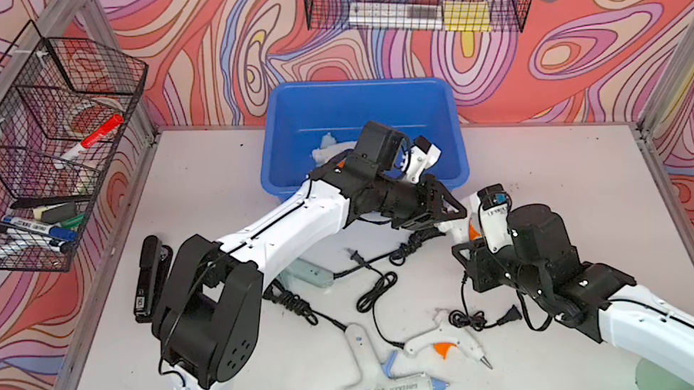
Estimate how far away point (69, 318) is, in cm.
96.0
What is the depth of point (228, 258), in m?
0.52
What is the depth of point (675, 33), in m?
1.08
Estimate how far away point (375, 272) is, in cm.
98.7
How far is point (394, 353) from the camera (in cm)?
87.7
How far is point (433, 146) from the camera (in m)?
0.85
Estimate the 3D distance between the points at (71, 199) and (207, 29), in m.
0.47
